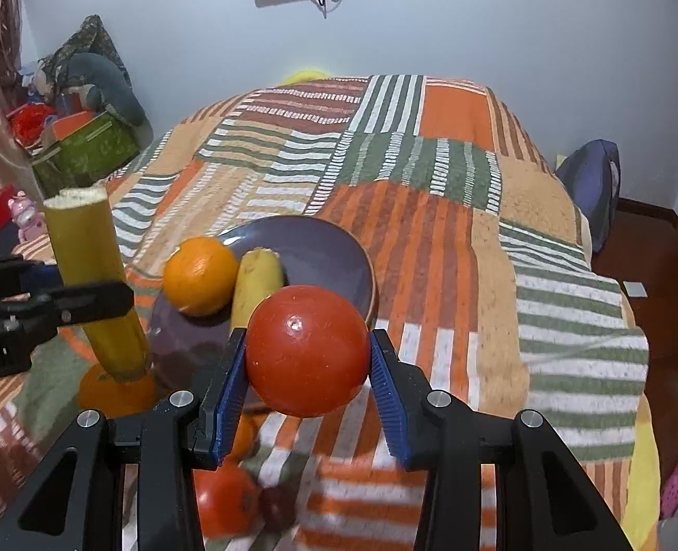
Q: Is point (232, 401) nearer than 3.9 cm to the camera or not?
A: No
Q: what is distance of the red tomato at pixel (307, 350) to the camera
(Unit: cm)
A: 9.5 cm
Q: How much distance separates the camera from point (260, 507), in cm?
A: 13.8 cm
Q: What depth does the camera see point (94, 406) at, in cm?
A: 15.3 cm
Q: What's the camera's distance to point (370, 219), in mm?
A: 325 mm
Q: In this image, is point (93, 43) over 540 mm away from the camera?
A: Yes
